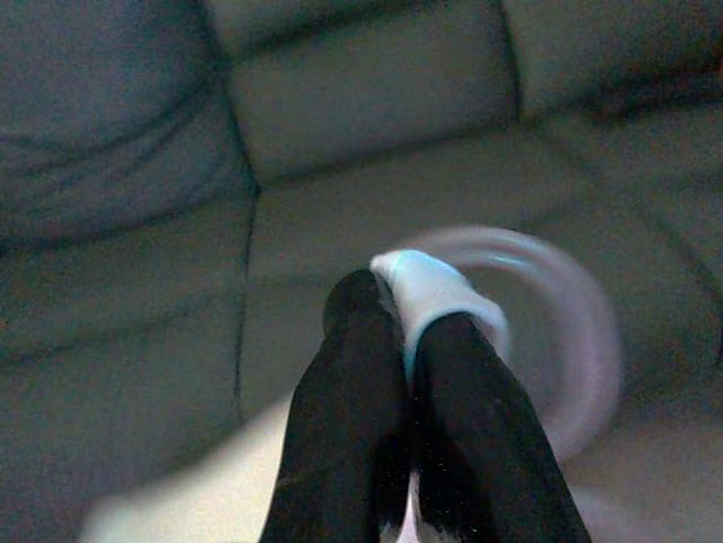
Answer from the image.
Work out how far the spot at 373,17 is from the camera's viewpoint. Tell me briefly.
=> Approximately 82.7cm.
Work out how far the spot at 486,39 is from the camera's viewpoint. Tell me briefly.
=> Approximately 82.4cm.
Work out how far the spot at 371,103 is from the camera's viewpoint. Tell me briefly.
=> Approximately 82.1cm.
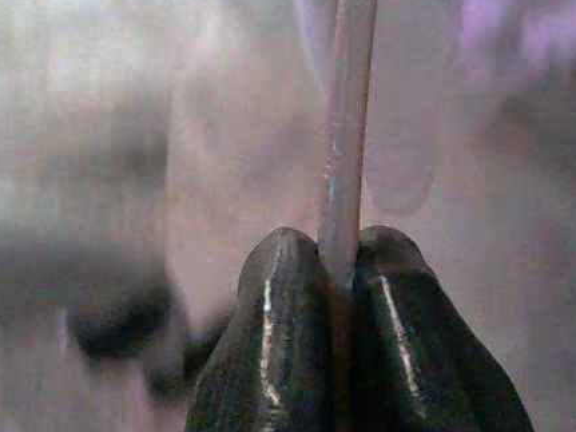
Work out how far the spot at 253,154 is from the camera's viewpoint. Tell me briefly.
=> Approximately 82.5cm.
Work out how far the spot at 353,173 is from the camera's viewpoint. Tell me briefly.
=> Approximately 8.4cm.
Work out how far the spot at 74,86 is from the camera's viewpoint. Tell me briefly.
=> Approximately 98.0cm.
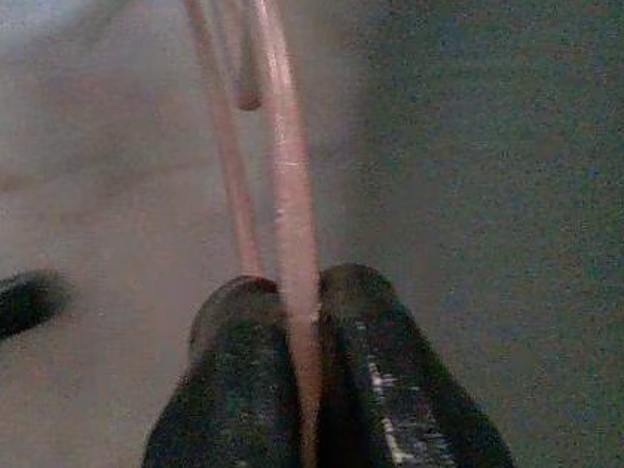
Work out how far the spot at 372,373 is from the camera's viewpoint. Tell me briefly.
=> Approximately 6.6cm.
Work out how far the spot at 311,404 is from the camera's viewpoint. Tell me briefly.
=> Approximately 7.6cm.
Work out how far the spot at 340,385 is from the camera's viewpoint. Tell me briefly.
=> Approximately 6.9cm.
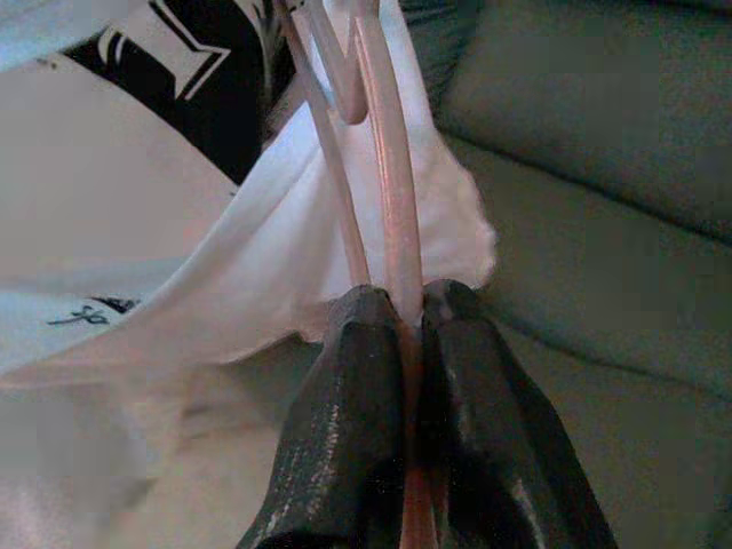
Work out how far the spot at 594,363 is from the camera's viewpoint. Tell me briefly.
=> Approximately 42.9cm.
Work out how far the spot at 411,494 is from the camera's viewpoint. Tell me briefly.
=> Approximately 7.6cm.
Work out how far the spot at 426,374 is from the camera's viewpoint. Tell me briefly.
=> Approximately 7.6cm.
